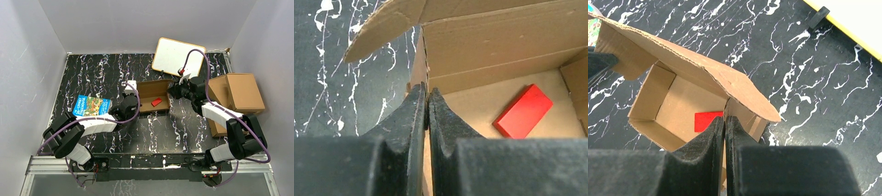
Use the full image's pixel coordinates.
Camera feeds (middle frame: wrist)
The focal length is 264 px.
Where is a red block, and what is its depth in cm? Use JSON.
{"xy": [524, 111], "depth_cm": 25.3}
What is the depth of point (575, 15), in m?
0.163
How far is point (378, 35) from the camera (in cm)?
11.1
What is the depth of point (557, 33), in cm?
18.4
